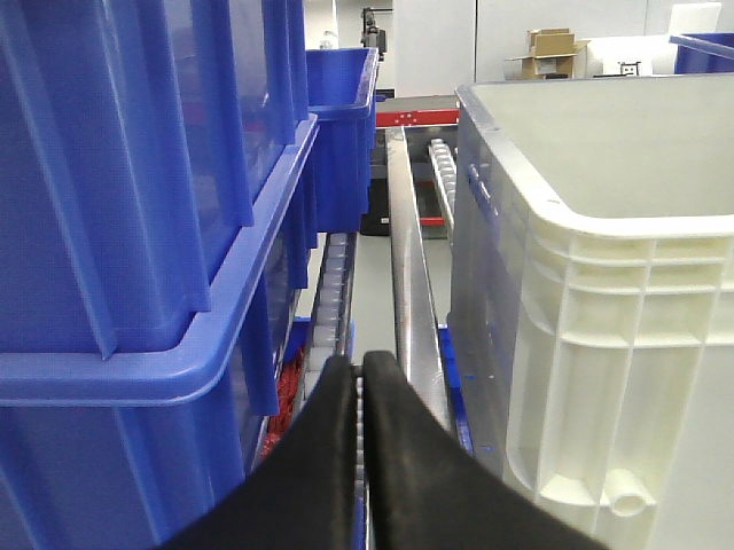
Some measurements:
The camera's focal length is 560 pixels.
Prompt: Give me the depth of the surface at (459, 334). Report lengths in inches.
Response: approximately 19.1 in

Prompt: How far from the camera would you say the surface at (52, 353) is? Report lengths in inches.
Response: approximately 9.7 in

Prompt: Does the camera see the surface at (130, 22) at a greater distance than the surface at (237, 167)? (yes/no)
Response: no

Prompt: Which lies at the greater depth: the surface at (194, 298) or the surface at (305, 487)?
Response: the surface at (194, 298)

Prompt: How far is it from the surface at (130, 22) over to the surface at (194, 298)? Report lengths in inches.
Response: approximately 4.8 in

